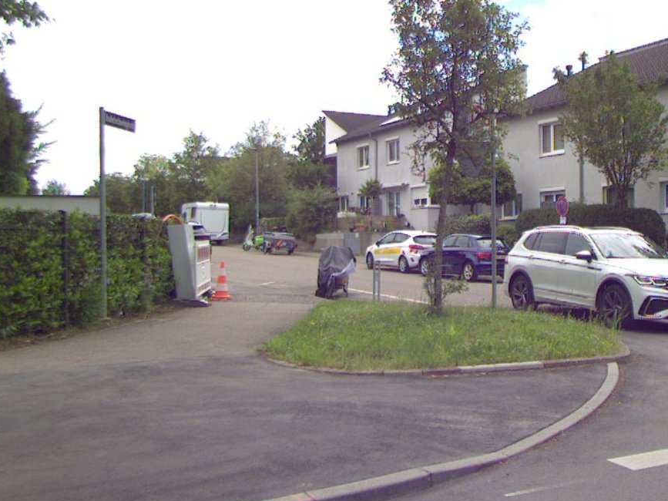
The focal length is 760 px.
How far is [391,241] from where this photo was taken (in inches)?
1065

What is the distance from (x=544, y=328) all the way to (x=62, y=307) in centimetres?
638

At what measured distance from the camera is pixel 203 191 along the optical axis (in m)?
58.3

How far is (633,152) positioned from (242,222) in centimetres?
3430

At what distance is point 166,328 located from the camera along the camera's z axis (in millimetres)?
10390

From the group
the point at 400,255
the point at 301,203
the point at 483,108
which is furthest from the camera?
the point at 301,203

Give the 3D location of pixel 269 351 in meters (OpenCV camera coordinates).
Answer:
(-0.68, 1.05, 8.43)

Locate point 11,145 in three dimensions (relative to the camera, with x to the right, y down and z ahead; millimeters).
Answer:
(-15251, -4905, 38414)

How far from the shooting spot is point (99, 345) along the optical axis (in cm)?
877

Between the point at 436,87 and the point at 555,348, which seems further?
the point at 436,87

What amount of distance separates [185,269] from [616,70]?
15313 millimetres

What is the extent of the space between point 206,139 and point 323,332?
6045 centimetres

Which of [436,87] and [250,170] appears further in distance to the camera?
[250,170]

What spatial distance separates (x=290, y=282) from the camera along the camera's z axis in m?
20.3

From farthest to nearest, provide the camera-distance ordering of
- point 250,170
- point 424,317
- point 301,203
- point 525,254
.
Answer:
point 250,170 → point 301,203 → point 525,254 → point 424,317

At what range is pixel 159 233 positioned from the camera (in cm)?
1429

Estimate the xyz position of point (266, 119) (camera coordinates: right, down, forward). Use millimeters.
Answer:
(-4643, -8889, 54155)

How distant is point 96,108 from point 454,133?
5166mm

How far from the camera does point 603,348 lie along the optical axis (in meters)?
8.46

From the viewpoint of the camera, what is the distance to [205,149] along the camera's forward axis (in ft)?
220

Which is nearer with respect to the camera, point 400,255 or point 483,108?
point 483,108

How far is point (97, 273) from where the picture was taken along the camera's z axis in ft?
36.6

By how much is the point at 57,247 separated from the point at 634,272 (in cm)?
844
